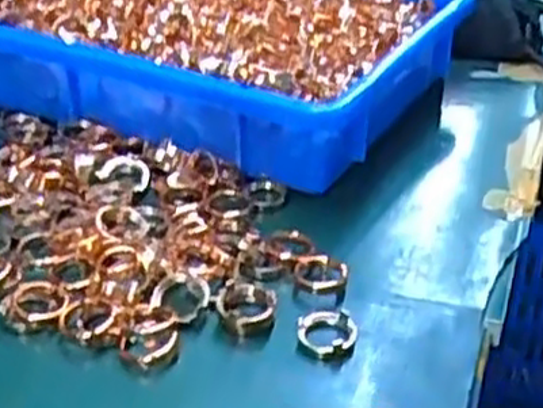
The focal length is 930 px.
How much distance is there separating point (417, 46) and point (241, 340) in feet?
0.84

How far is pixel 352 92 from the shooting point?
52.1 centimetres

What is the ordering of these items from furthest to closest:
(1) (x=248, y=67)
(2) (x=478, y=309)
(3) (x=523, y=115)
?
(3) (x=523, y=115) > (1) (x=248, y=67) > (2) (x=478, y=309)

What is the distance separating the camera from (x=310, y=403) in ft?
1.33

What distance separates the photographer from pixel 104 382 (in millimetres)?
420

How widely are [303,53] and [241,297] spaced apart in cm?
17.0

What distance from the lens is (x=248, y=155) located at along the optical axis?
545mm

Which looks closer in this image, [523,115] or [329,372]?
[329,372]

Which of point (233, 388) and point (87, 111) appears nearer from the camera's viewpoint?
point (233, 388)

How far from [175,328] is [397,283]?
0.12m

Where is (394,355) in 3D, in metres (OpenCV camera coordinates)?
(0.058, 0.071, 0.429)

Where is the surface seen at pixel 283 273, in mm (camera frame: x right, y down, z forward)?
(6, 35, 473)

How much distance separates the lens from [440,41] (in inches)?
25.20

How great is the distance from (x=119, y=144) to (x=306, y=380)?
0.701ft

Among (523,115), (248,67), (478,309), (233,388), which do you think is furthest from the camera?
(523,115)

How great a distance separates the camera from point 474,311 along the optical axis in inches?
17.99

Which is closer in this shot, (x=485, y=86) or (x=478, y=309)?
(x=478, y=309)

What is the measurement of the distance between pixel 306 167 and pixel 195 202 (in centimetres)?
7.2

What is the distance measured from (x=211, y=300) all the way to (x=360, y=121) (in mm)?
147

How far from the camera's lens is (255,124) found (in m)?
0.53

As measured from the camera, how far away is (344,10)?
628mm

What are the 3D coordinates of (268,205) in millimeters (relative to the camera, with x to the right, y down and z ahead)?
(-1, 1, 527)

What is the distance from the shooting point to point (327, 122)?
513mm
